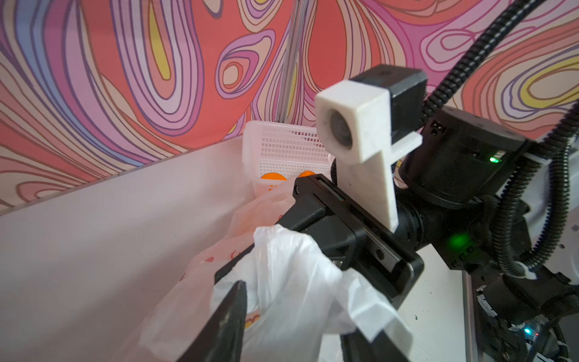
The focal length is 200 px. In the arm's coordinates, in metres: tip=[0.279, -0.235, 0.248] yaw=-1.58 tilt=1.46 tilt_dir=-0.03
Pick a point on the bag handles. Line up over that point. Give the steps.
Bag handles: at (291, 275)
Spot straight below the gripper: below the picture
Offset right in the picture ≈ -0.001 m
Offset up in the picture ≈ 0.002 m
Picture right, in the arm's axes = (cos(yaw), sin(yaw)) = (cos(-1.58), sin(-1.58)) = (-0.009, -1.000)
Picture up, in the arm's axes = (-sin(yaw), cos(yaw)) = (1.000, -0.009)
Move = offset right × picture right + offset up × picture up = -0.001 × (-0.009, -1.000) + 0.002 × (1.000, -0.009) = (0.002, 0.001) m
Target = tip + move = (0.279, -0.235) + (0.002, 0.001) = (0.281, -0.234) m
Distance to move = √(0.002² + 0.001²) = 0.002 m
Already lined up (within 0.02 m)? 0.002 < 0.02, so yes
